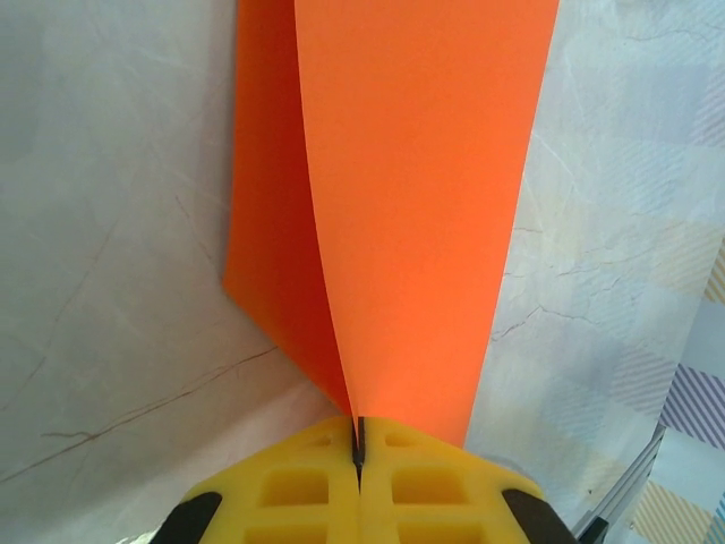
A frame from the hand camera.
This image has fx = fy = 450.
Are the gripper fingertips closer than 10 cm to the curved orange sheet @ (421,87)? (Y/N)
Y
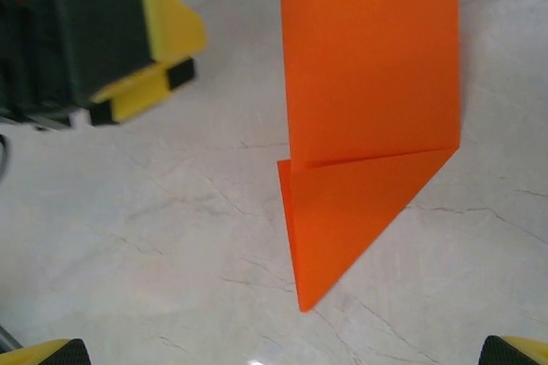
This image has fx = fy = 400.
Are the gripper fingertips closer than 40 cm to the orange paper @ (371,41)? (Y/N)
Y
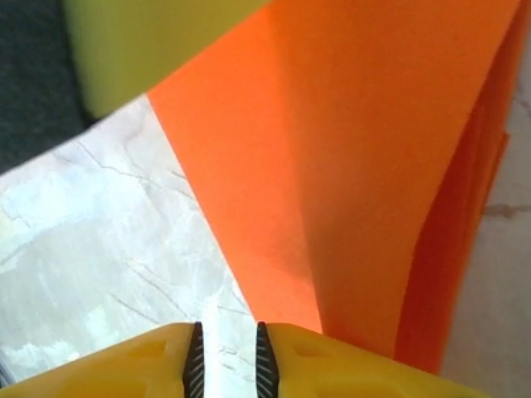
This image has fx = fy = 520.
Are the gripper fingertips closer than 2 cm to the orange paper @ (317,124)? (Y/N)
N
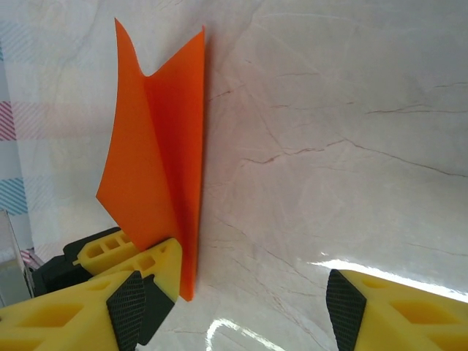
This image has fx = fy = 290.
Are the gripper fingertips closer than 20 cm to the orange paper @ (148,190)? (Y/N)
Y
